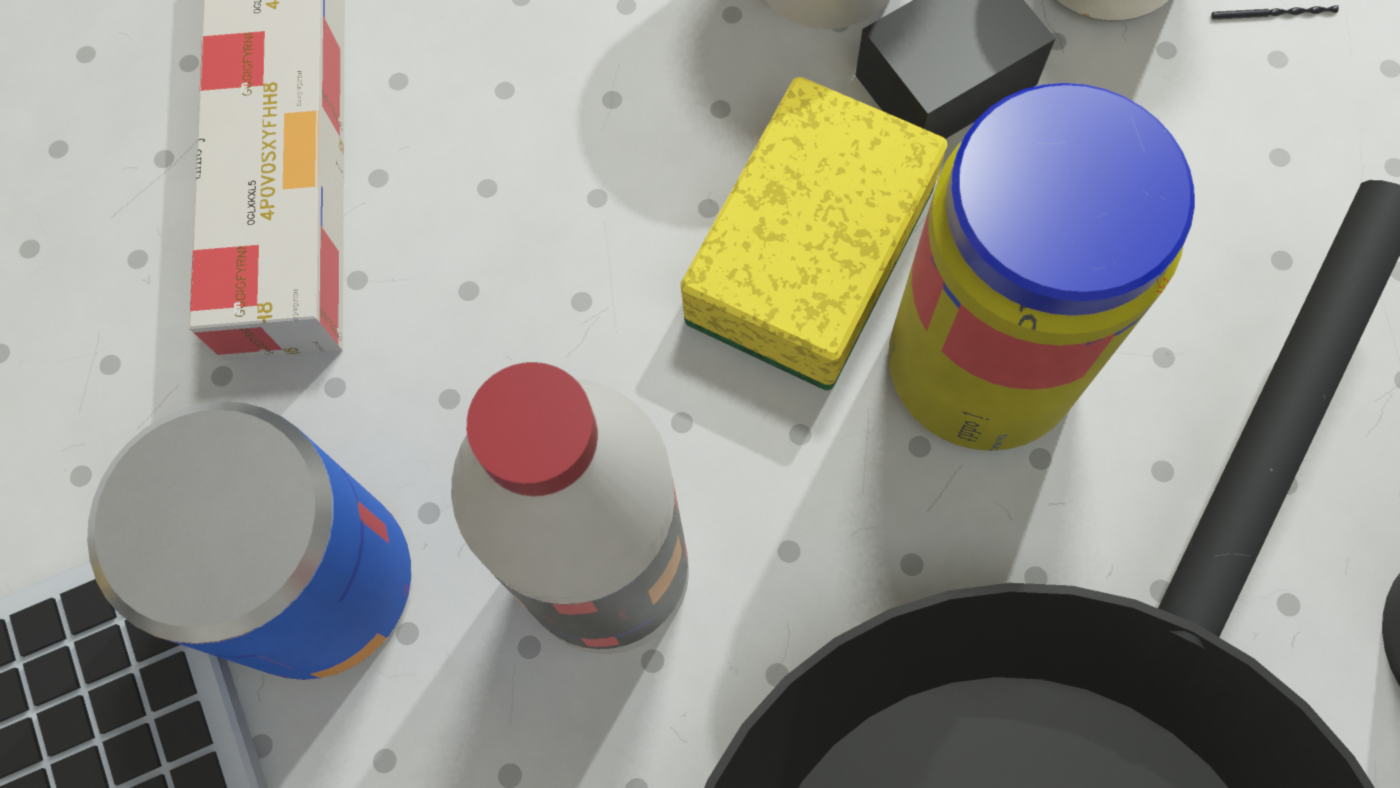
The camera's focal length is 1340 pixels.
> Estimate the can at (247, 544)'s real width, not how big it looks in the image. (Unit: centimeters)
About 7 cm
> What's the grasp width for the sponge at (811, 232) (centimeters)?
About 7 cm
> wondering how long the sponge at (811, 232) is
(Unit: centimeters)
About 11 cm
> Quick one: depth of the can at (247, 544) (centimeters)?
About 40 cm
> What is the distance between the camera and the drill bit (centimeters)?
About 56 cm
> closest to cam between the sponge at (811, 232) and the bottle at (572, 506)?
The bottle
